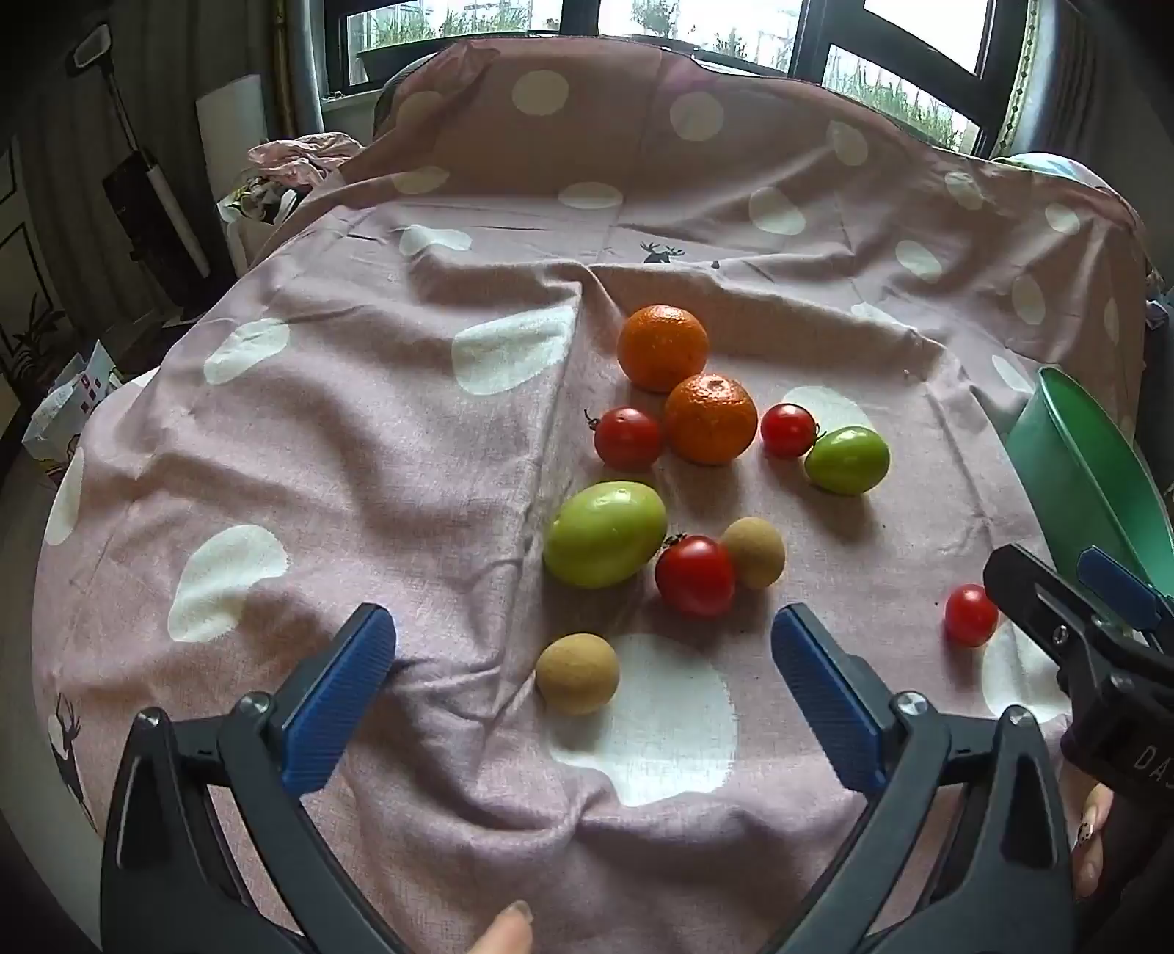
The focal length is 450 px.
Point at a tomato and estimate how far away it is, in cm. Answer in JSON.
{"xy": [695, 571], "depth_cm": 15.0}
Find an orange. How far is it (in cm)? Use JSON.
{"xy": [662, 349], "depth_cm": 21.0}
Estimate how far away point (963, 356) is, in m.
0.31
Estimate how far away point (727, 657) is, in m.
0.15
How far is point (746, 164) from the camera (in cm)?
40.2
